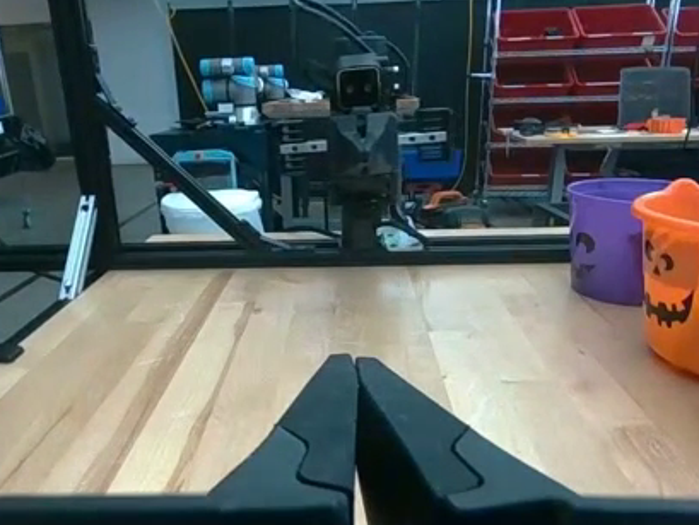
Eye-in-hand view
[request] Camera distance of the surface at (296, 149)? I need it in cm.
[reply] around 58.4 cm
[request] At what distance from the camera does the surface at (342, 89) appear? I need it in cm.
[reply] around 57.9 cm
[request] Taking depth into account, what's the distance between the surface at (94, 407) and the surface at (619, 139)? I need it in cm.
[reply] around 346.4 cm
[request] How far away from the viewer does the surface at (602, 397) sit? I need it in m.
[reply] around 0.443 m
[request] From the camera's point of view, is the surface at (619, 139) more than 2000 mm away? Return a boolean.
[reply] true
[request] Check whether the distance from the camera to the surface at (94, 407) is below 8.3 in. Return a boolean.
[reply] false
